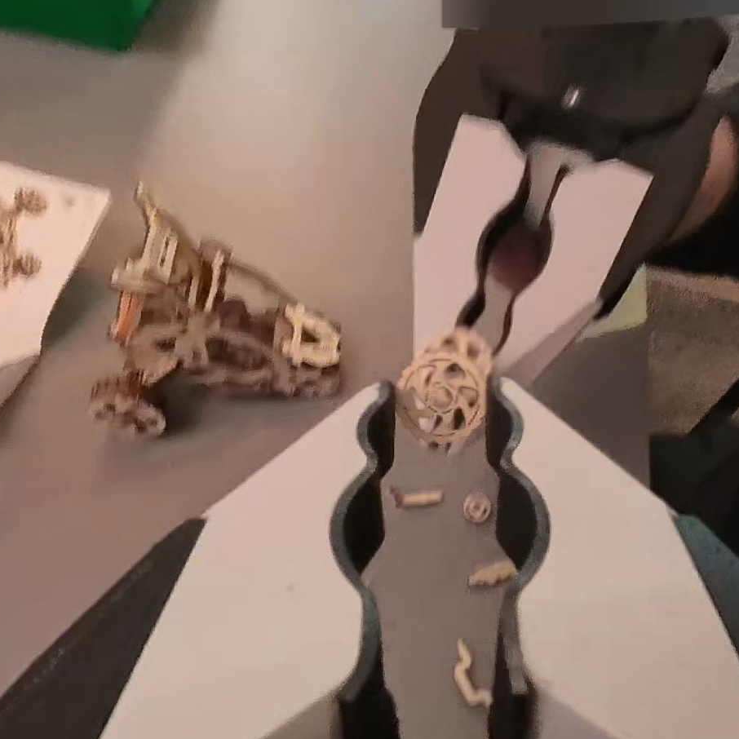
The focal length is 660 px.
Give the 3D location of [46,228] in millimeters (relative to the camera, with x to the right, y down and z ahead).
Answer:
(-154, -64, 358)

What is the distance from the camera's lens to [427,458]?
31.8cm

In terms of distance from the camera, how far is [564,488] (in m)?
0.095

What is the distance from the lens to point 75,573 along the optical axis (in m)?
0.275

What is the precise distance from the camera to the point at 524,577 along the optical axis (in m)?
0.081

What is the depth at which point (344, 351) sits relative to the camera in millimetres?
355

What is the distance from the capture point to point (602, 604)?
0.242ft

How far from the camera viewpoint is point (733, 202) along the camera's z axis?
28.4cm

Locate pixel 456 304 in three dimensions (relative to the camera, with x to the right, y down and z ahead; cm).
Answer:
(2.8, -1.8, 20.1)

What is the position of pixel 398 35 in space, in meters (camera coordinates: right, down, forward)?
(0.030, -0.252, 0.551)

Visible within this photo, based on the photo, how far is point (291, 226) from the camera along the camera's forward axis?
410 millimetres

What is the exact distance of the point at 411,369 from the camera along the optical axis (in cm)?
15.6
